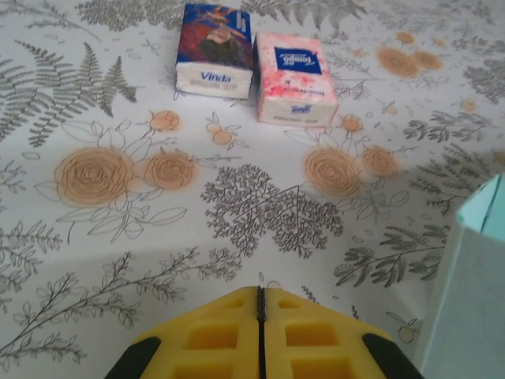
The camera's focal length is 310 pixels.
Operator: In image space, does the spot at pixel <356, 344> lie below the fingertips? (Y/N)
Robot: Y
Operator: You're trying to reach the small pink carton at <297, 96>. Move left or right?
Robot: Right
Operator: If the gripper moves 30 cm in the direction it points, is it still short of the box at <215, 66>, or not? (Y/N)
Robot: N
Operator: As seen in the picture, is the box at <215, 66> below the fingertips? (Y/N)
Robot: N
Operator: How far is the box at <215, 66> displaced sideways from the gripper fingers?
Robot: Left: 2.9 cm
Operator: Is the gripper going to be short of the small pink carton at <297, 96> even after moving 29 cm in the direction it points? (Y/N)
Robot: N
